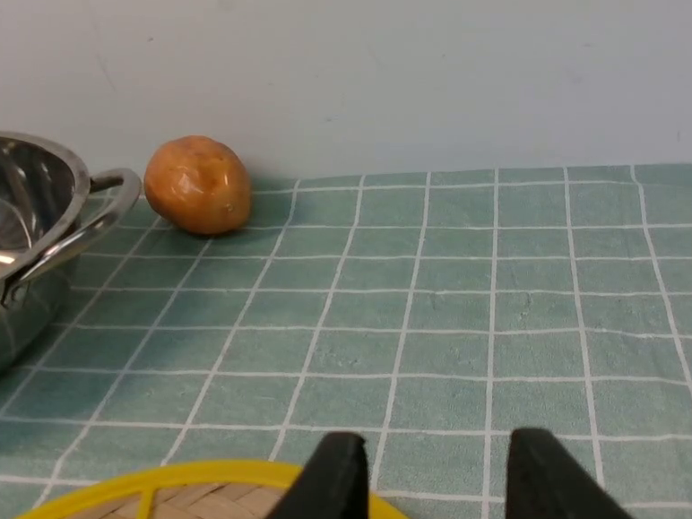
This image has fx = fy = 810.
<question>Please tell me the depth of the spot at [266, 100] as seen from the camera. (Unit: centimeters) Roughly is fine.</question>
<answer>It's about 57 cm away.</answer>
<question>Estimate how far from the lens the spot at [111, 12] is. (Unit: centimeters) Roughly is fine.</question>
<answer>Around 55 cm.</answer>
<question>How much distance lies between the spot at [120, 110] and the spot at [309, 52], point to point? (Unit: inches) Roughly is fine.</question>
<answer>Estimated: 6 in.</answer>
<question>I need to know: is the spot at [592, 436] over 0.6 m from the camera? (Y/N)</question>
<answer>N</answer>
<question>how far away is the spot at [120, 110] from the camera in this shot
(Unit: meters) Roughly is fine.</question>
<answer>Depth: 0.59 m.</answer>
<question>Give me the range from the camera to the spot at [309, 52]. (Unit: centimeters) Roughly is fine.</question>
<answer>That's 55 cm.</answer>
